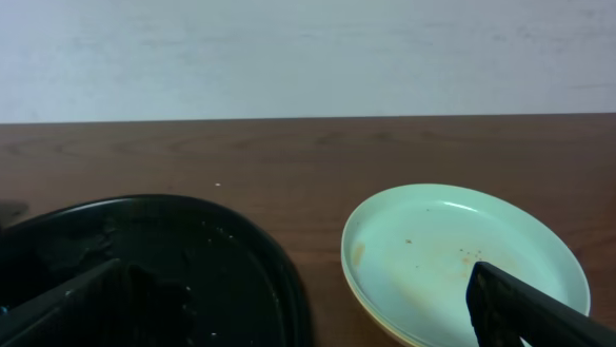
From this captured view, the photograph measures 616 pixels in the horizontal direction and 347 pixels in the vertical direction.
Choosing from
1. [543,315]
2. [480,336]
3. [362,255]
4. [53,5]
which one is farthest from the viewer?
[53,5]

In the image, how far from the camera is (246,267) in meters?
0.32

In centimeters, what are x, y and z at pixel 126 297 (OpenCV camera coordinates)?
(-5.0, 3.4, 9.2)

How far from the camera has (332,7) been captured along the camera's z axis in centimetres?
53.5

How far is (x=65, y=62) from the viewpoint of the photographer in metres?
0.56

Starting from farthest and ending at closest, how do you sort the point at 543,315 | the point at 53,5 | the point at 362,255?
the point at 53,5
the point at 362,255
the point at 543,315

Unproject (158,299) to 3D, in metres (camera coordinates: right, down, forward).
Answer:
(-0.129, 0.108, 0.291)

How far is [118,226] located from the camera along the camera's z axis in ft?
1.20

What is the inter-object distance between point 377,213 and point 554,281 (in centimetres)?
15.5

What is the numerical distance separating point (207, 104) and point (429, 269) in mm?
465

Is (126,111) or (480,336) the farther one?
(126,111)

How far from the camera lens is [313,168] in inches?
18.91

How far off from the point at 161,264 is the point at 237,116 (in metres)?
0.35

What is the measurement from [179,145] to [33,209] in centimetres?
21.4

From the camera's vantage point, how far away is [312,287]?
0.30 m

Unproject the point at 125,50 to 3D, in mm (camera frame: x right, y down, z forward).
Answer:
(-306, -207, 555)

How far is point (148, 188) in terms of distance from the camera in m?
0.44

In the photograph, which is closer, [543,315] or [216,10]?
[543,315]

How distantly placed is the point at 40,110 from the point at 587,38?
3.160ft

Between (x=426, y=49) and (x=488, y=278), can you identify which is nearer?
(x=488, y=278)

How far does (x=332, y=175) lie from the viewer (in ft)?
1.52

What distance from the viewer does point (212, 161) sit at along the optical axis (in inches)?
19.69

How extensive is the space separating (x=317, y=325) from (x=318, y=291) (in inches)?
1.29
